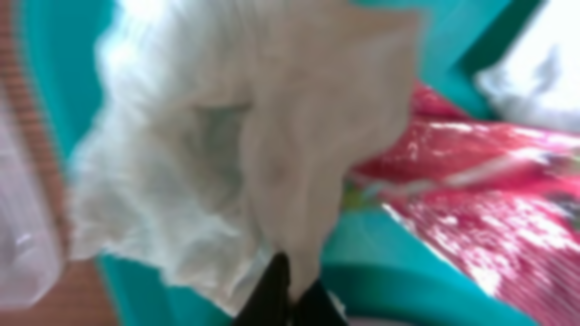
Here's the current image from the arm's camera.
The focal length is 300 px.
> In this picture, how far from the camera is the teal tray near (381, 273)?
About 12.1 cm.
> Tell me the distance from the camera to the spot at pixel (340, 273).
About 12.4 cm.
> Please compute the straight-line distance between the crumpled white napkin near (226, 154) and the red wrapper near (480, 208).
About 8.9 cm.
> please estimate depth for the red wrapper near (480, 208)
About 9.6 cm.
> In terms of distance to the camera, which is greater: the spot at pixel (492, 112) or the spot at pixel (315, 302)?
The spot at pixel (492, 112).
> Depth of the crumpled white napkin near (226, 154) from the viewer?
About 10.7 cm.
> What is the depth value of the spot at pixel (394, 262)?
About 11.9 cm.
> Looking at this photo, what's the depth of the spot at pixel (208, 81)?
About 10.0 cm.
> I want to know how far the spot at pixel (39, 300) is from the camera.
About 15.5 cm.
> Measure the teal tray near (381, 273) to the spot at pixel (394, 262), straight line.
About 0.7 cm.
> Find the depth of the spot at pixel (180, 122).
About 10.5 cm.
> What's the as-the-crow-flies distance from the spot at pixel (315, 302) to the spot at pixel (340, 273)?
About 6.5 cm.
